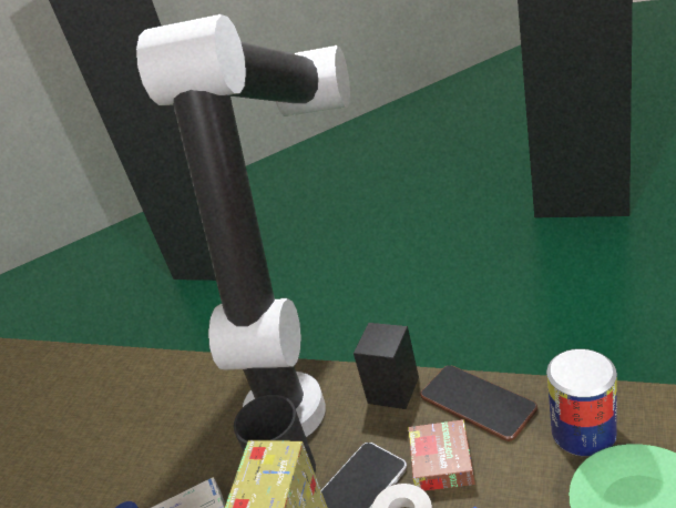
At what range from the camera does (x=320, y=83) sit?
0.979 meters

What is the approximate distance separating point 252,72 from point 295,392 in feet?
1.375

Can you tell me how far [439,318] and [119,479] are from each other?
1698 millimetres

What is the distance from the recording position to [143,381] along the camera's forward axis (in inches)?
44.41

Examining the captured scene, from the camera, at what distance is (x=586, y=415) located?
794 mm

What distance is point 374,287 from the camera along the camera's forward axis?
9.052 feet

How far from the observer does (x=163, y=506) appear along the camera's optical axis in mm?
873

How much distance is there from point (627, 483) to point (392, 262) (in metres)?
2.087

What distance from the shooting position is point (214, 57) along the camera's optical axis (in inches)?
29.56

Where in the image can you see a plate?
(648, 506)

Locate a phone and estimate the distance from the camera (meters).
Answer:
[360, 487], 0.862 meters

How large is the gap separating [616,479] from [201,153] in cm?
59.8

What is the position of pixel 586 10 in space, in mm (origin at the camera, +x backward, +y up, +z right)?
(-2360, 804, 821)

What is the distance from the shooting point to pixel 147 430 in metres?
1.033

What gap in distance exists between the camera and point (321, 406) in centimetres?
97.1

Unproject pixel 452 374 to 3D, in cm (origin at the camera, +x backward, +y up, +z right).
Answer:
(-98.1, -16.7, 15.9)
